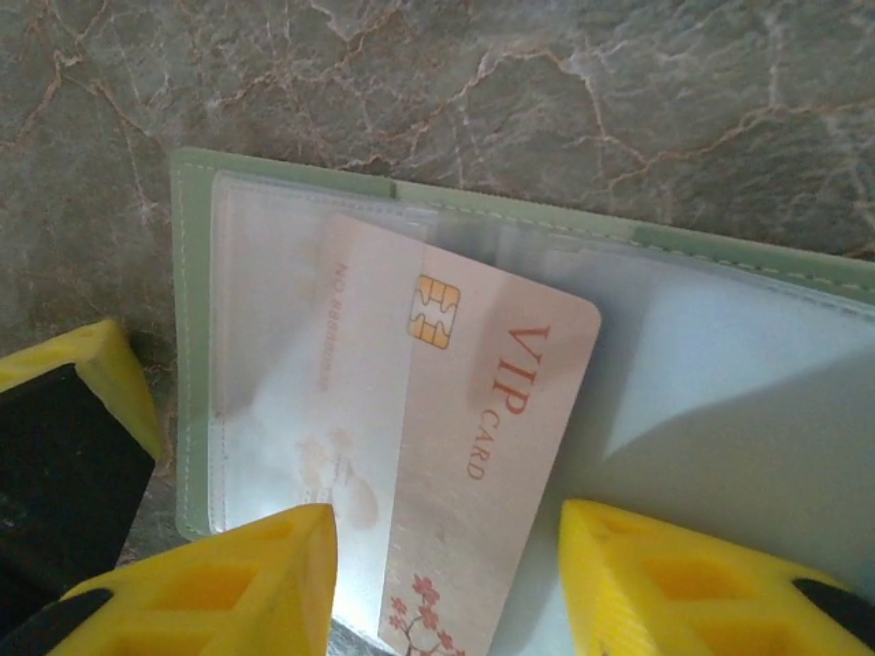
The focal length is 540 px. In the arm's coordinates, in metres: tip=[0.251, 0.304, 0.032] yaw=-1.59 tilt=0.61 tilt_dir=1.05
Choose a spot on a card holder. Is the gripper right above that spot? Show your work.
Card holder: pixel (192, 293)
Where the gripper would land: (466, 505)
Error right in the image: about -0.083 m
Error up in the image: about 0.034 m
Image right, in the arm's axes = (cos(yaw), sin(yaw)) = (cos(-1.59), sin(-1.59)) = (-0.019, -1.000)
Image up, in the arm's axes = (-sin(yaw), cos(yaw)) = (1.000, -0.019)
Move = error right * image right + error up * image up = -0.083 * (-0.019, -1.000) + 0.034 * (1.000, -0.019) = (0.036, 0.082) m
Target = tip + move = (0.251, 0.304) + (0.036, 0.082) = (0.287, 0.386) m
Length of the move = sqrt(0.036^2 + 0.082^2) = 0.090 m
Lined up (within 0.02 m)? 0.090 >= 0.02, so no
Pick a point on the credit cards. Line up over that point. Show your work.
Credit cards: pixel (479, 410)
Where the gripper would land: (466, 505)
Error right in the image: about 0.003 m
Error up in the image: about 0.019 m
Image right, in the arm's axes = (cos(yaw), sin(yaw)) = (cos(-1.59), sin(-1.59)) = (-0.019, -1.000)
Image up, in the arm's axes = (-sin(yaw), cos(yaw)) = (1.000, -0.019)
Move = error right * image right + error up * image up = 0.003 * (-0.019, -1.000) + 0.019 * (1.000, -0.019) = (0.019, -0.003) m
Target = tip + move = (0.251, 0.304) + (0.019, -0.003) = (0.270, 0.301) m
Length of the move = sqrt(0.019^2 + (-0.003)^2) = 0.019 m
Lined up to begin with (within 0.02 m)? 0.019 < 0.02, so yes
